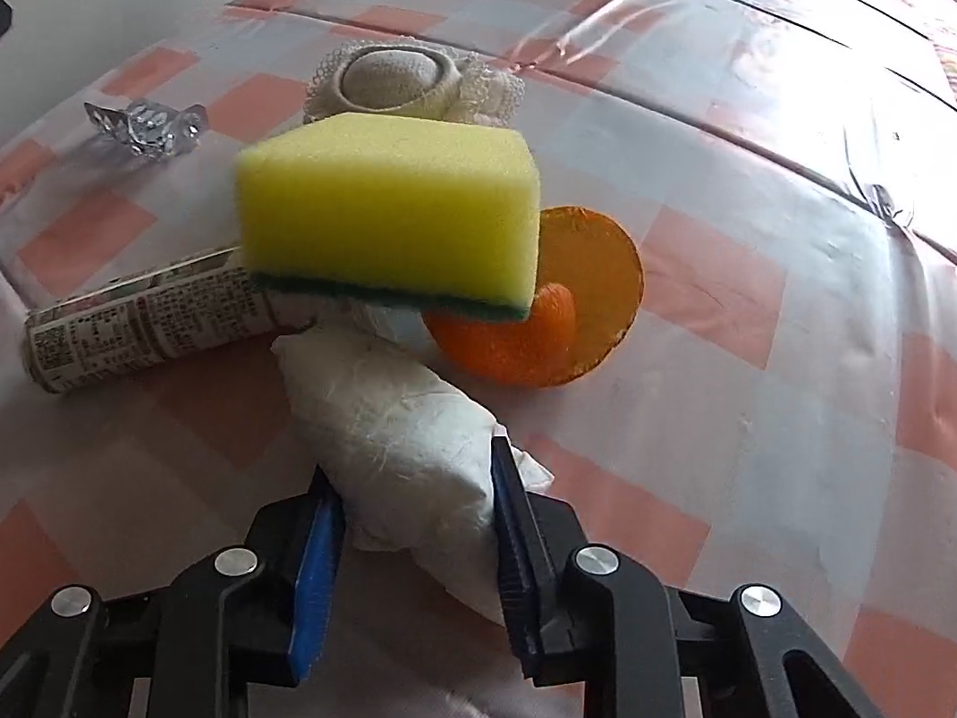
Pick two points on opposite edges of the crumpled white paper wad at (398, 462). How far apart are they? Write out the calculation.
Actual size ≈ 3.8 cm
Opposite edges: (353, 545), (444, 381)
Size in the image = √((444 - 353)² + (545 - 381)²) = 188 px
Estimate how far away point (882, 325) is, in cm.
15.5
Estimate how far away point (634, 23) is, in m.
0.30
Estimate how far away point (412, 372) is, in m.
0.11
